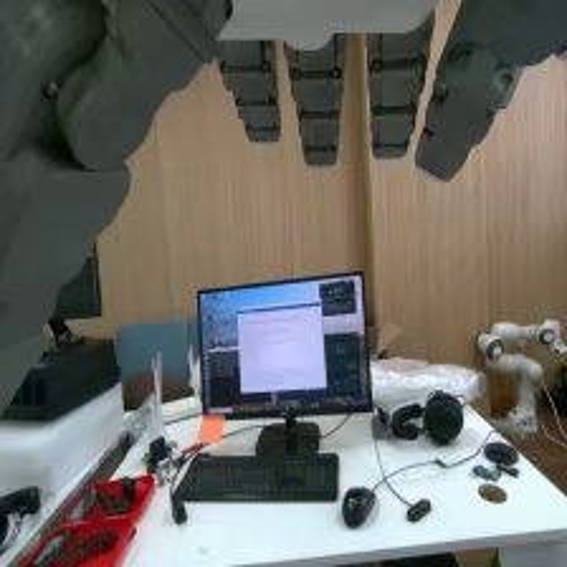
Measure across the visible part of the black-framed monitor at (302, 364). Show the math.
Real size ≈ 52.1 cm
Opposite edges: (203, 371), (367, 360)
Size in pixels = √((367 - 203)² + (371 - 360)²) = 164 px
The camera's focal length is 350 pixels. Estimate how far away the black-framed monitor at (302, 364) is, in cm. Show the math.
Distance = focal length × real size / size in pixels = 350 × 52.1 / 164 = 111.2 cm
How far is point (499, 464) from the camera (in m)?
0.892
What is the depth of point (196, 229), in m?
2.660
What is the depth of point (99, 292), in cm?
118.4
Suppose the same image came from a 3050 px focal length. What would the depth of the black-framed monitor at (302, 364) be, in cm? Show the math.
Distance = focal length × real size / size in pixels = 3050 × 52.1 / 164 = 968.9 cm
